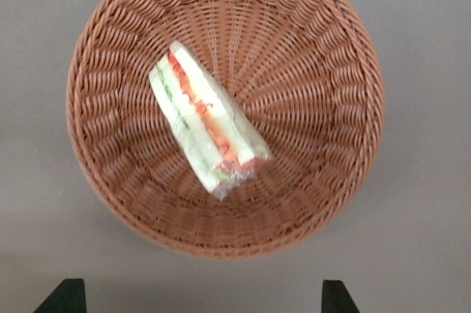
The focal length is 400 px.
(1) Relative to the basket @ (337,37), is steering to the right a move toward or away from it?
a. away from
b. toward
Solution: b
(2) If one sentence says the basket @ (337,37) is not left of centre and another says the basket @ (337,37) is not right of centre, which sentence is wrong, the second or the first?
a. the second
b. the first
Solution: a
